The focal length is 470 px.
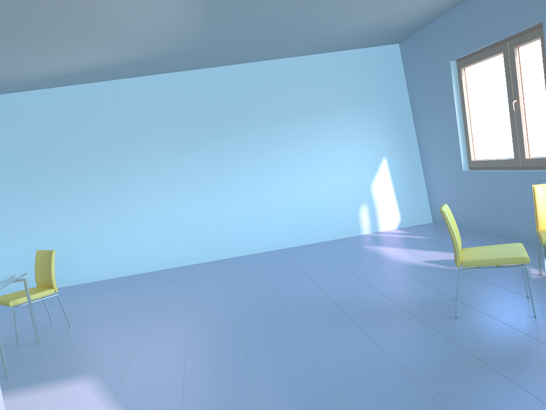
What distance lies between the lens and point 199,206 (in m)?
6.15

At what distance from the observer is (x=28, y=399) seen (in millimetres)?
2842

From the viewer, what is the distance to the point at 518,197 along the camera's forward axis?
4624 millimetres

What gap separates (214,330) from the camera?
3.54 m

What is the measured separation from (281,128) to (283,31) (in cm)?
153

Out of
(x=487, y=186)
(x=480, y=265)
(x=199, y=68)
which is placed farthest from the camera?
(x=199, y=68)

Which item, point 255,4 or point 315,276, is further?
point 315,276

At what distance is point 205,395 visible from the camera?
8.33 ft

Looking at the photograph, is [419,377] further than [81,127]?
No

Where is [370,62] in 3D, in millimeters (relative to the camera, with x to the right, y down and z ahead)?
(1339, -1962, 6506)

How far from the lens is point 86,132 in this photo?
5955mm

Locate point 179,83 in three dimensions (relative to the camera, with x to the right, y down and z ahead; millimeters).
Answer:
(-1217, -1584, 6149)

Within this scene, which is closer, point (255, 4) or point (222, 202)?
point (255, 4)

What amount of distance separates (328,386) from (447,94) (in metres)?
4.23

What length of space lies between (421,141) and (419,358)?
14.3 feet

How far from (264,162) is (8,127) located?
10.5ft

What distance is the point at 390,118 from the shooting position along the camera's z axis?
650cm

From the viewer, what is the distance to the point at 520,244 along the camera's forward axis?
10.3 feet

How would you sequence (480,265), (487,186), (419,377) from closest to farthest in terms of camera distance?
(419,377)
(480,265)
(487,186)

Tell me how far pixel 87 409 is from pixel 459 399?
1.93 m

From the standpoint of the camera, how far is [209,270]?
565cm

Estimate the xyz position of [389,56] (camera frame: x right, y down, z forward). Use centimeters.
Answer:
(161, -205, 655)

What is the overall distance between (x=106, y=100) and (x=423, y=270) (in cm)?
434
